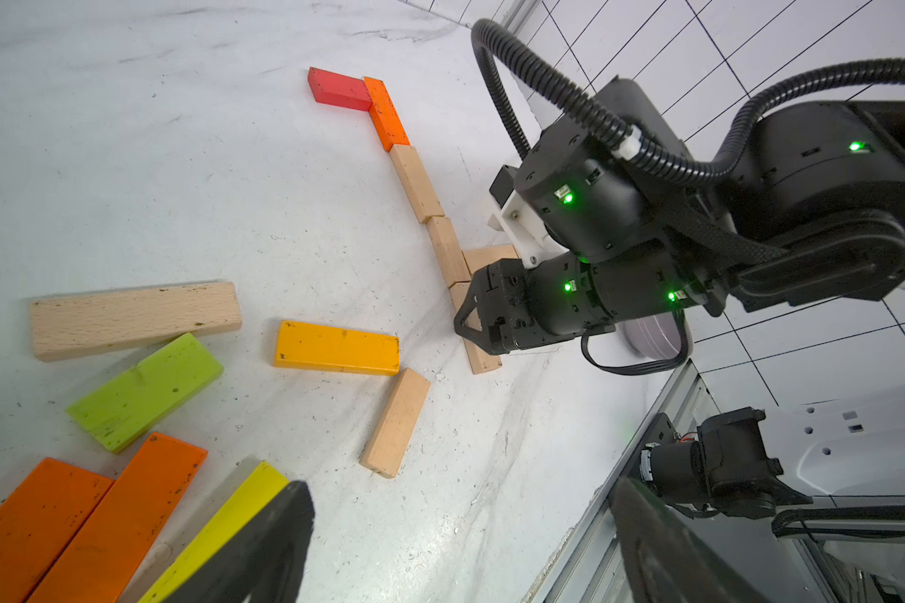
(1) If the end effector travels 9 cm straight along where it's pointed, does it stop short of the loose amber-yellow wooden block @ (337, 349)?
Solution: yes
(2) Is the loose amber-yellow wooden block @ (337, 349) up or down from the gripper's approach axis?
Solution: down
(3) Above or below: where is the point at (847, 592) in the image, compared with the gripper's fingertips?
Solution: below
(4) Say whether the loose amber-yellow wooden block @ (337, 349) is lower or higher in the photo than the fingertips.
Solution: higher
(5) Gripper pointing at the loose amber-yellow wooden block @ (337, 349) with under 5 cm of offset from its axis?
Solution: no
